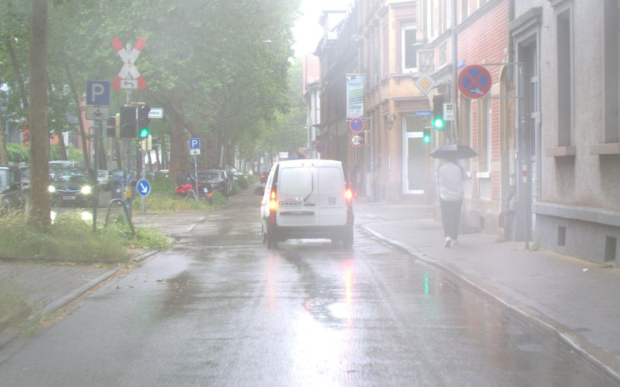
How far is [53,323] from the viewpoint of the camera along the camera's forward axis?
13329mm

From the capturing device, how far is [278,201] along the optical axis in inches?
1092

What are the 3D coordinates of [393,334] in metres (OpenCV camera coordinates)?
(0.77, 1.30, 12.80)

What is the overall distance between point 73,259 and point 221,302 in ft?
18.7

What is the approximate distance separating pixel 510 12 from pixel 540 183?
414 centimetres

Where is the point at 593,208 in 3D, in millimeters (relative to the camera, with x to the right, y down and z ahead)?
(4077, 209, 19882)

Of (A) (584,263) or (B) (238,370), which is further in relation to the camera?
(A) (584,263)

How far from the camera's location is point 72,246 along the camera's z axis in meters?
21.0

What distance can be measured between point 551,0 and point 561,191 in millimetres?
3301

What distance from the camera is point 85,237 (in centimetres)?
2206

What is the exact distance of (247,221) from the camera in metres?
27.2

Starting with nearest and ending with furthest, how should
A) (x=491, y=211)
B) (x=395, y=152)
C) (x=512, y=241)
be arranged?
1. (x=512, y=241)
2. (x=491, y=211)
3. (x=395, y=152)

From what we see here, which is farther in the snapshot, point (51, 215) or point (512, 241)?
point (512, 241)

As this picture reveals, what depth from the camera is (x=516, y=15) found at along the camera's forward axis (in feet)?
87.1

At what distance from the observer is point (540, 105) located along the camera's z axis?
82.7 ft

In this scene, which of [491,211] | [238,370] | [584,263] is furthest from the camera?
[491,211]

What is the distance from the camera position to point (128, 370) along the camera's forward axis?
10519mm

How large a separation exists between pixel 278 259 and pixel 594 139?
6336mm

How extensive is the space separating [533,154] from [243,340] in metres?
11.7

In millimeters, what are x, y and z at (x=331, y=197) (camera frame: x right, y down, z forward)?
(429, 71, 27183)

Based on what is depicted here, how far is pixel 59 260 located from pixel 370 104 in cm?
4523

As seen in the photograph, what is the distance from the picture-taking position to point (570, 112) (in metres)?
21.7

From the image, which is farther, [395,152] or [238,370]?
[395,152]
